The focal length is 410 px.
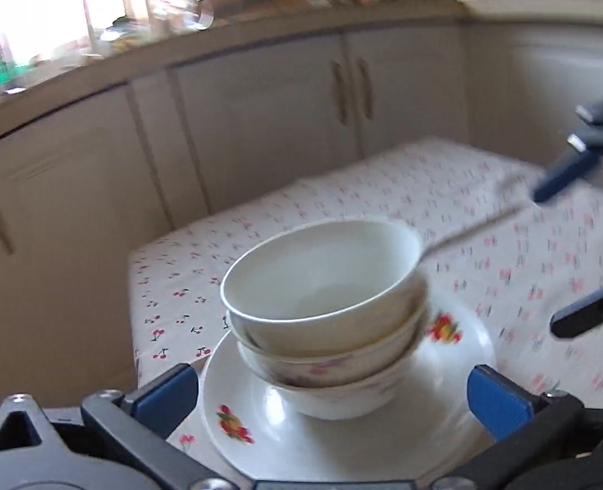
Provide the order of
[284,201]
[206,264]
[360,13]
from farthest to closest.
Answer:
1. [360,13]
2. [284,201]
3. [206,264]

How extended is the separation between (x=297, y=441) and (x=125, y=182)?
68.3cm

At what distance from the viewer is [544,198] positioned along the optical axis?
0.747 ft

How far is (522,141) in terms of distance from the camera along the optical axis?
948mm

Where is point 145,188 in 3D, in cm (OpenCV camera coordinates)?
(-31.6, -11.5, 79.3)

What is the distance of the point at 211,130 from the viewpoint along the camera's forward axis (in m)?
0.811

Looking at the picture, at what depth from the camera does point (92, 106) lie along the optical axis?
2.251 ft

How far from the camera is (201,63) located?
2.452 ft

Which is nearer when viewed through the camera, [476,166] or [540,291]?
[540,291]

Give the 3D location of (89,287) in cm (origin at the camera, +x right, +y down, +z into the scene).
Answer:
(-45.7, 8.5, 80.2)

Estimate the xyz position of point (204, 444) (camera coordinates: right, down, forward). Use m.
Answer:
(-0.071, 0.139, 0.264)

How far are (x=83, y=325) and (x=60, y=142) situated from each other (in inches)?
15.67

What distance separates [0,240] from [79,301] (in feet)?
0.731

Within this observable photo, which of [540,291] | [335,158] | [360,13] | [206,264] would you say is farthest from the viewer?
[335,158]

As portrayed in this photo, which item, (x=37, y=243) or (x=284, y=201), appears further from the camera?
(x=37, y=243)

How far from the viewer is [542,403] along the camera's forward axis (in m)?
0.090

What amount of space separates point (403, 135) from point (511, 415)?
983mm

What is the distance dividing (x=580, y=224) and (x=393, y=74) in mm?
668

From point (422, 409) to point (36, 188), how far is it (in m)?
0.779

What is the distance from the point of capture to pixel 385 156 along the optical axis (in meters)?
0.697

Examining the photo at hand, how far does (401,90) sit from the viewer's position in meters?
0.956

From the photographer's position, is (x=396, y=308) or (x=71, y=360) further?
(x=71, y=360)

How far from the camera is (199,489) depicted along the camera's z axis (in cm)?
5.7
